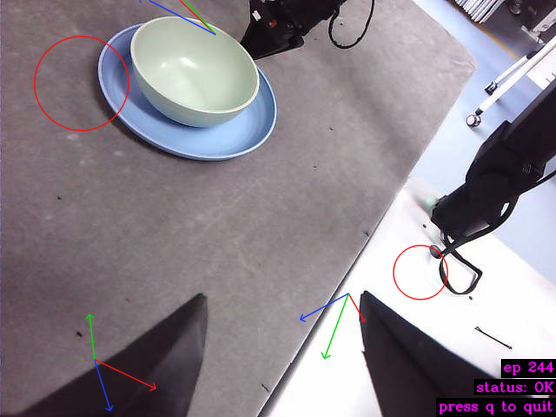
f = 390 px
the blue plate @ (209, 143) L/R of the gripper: left
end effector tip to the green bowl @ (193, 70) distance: 17.0 in
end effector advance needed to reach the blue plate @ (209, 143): 13.4 in
